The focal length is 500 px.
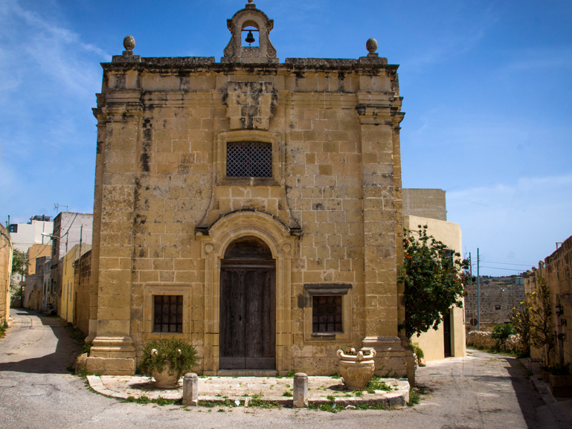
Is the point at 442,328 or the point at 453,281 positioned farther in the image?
the point at 442,328

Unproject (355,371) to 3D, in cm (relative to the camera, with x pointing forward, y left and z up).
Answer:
(883, -121, -273)

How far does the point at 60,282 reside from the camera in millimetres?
25561

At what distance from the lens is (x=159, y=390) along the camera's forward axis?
8.63 metres

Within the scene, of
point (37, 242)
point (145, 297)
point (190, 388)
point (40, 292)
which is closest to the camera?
point (190, 388)

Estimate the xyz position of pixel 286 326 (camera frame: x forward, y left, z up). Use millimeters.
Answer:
(10193, -11, -2251)

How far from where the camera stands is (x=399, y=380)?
971 centimetres

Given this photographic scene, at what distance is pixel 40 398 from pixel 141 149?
16.9 feet

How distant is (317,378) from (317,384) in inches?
21.8

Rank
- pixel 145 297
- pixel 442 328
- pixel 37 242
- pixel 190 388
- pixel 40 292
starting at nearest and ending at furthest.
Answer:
pixel 190 388 < pixel 145 297 < pixel 442 328 < pixel 40 292 < pixel 37 242

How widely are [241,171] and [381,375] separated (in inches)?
198

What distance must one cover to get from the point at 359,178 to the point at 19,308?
37266 mm

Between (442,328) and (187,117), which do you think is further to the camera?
(442,328)

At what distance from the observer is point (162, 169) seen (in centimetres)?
1057

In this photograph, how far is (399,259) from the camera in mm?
10820

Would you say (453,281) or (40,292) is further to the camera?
(40,292)

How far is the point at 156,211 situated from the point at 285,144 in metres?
3.07

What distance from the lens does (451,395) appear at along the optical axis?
33.4ft

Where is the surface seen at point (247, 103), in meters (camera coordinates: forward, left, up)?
(10.70, 0.83, 2.38)

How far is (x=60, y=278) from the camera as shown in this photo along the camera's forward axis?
84.1 feet

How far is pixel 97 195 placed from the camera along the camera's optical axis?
420 inches

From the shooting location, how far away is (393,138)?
11.3m

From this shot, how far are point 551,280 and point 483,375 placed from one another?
9.82 feet
